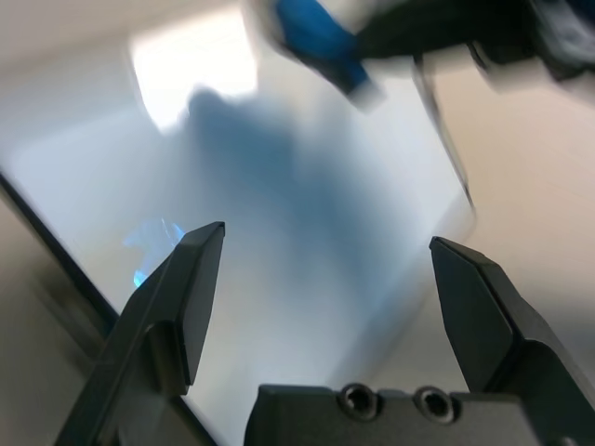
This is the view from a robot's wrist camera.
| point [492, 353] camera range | 8.7 centimeters |
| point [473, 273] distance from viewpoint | 9.8 centimeters |
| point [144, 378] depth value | 7.3 centimeters |
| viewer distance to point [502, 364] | 8.3 centimeters |
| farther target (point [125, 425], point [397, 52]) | point [397, 52] |
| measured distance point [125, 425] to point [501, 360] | 7.9 centimeters |
